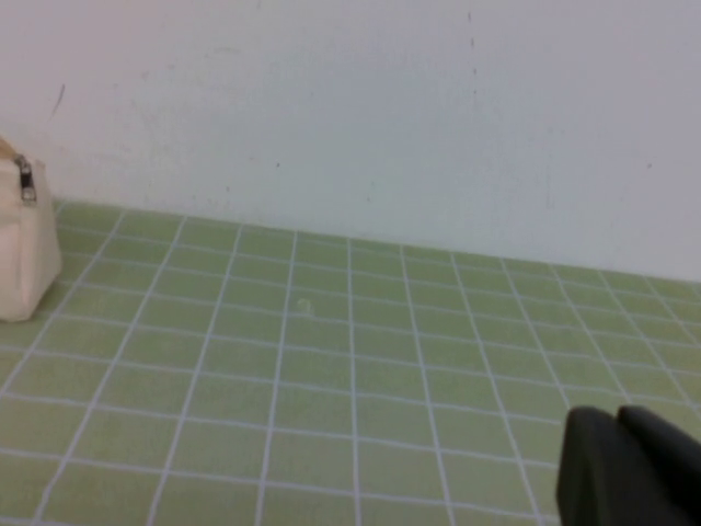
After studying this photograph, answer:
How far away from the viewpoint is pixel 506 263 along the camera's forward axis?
2.043 ft

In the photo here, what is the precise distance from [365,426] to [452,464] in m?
0.054

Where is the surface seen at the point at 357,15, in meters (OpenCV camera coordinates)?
(0.007, -0.199, 0.509)

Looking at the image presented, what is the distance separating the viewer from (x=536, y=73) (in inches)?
21.21

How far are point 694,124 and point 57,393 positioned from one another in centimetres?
53.2

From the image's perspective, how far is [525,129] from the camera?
1.849ft

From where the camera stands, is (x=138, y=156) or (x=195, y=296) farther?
(x=138, y=156)

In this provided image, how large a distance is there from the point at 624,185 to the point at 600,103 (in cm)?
8.3

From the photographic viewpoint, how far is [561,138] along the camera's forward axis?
1.867 feet

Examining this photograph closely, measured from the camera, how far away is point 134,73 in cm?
52.5

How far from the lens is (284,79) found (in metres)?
0.532

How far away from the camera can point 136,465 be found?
337mm

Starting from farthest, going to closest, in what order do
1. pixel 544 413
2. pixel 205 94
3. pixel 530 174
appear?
pixel 530 174
pixel 205 94
pixel 544 413

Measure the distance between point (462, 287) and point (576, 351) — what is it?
0.106 meters

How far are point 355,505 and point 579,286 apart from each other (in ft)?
1.163

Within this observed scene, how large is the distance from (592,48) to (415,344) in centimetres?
27.6

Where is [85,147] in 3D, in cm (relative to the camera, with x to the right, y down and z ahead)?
(-21.7, -10.8, 55.5)

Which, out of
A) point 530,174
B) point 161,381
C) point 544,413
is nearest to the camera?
point 161,381

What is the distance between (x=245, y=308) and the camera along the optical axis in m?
0.478

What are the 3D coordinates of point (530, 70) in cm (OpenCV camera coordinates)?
(14.6, -16.6, 53.7)

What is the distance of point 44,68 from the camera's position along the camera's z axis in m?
0.520

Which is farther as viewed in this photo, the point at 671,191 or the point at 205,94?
the point at 671,191

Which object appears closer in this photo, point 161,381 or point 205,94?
point 161,381
